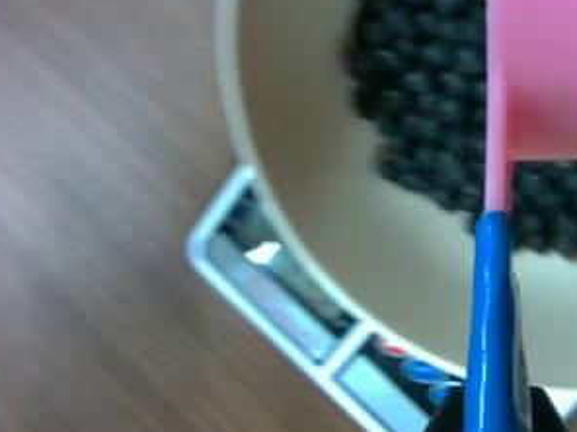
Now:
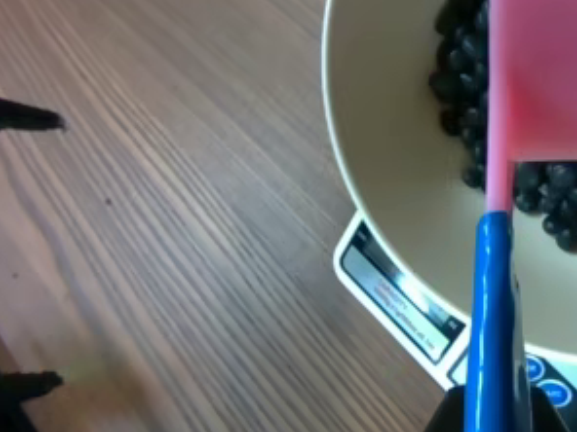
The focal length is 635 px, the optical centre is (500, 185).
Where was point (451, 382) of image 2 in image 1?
[337, 384]
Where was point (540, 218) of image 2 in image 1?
[460, 217]
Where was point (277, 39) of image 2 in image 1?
out of view
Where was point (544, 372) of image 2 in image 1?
[446, 376]
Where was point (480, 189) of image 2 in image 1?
[394, 181]
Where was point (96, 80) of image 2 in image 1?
out of view
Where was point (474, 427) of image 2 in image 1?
on the gripper
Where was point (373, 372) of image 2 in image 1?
[236, 373]
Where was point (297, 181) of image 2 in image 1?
[141, 150]
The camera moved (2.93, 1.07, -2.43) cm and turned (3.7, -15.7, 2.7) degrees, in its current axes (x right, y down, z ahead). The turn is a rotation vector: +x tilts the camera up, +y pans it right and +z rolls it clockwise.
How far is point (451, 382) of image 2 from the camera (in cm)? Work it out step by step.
Same point in image 1: (337, 384)
Lens distortion: small
Corrected for the turn = (337, 384) rotated by (-3.7, 15.7, -2.7) degrees = (523, 427)
Shift in x = 523 - 451 = 72 px
Pixels from centre = 523 - 500 = 23 px
Depth = (focal length * move right - pixels from centre * move ahead) / shift = (635 * 2.93 - 23 * (-2.43)) / 72 = (1860.55 - (-55.89)) / 72 = 1916.44 / 72 = 26.6 cm
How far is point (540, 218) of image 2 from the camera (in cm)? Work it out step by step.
Same point in image 1: (460, 217)
Lens distortion: small
Corrected for the turn = (460, 217) rotated by (-3.7, 15.7, -2.7) degrees = (639, 257)
Shift in x = 639 - 540 = 99 px
Pixels from centre = 639 - 500 = 139 px
Depth = (focal length * move right - pixels from centre * move ahead) / shift = (635 * 2.93 - 139 * (-2.43)) / 99 = (1860.55 - (-337.77)) / 99 = 2198.32 / 99 = 22.2 cm
